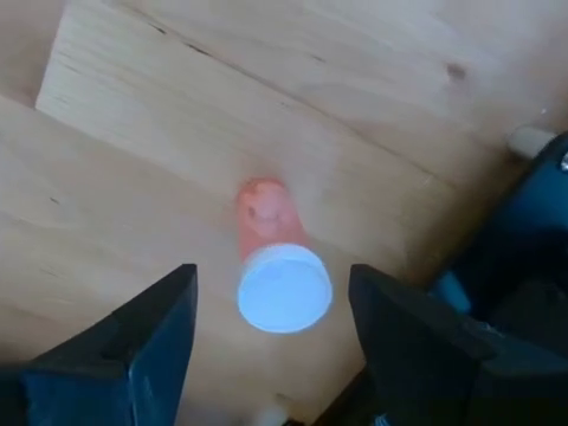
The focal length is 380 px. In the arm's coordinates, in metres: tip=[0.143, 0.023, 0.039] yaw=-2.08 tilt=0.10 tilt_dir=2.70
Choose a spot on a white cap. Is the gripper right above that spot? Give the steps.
White cap: at (272, 266)
Where the gripper would land: (281, 275)
Offset right in the picture ≈ -0.004 m
Offset up in the picture ≈ 0.011 m
Picture right, in the arm's axes = (cos(yaw), sin(yaw)) = (cos(-2.08), sin(-2.08)) = (-0.487, -0.873)
Picture up, in the arm's axes = (-sin(yaw), cos(yaw)) = (0.873, -0.487)
Move = offset right × picture right + offset up × picture up = -0.004 × (-0.487, -0.873) + 0.011 × (0.873, -0.487) = (0.012, -0.002) m
New position = tip + move = (0.143, 0.023) + (0.012, -0.002) = (0.155, 0.021) m
Distance to move = √(0.012² + (-0.002)²) = 0.012 m
Lined up (within 0.02 m)? 0.012 < 0.02, so yes
